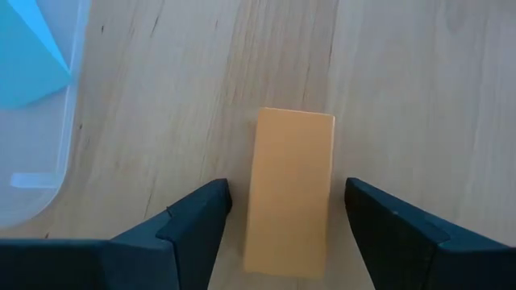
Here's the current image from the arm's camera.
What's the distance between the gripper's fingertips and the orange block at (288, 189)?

roughly 17 millimetres

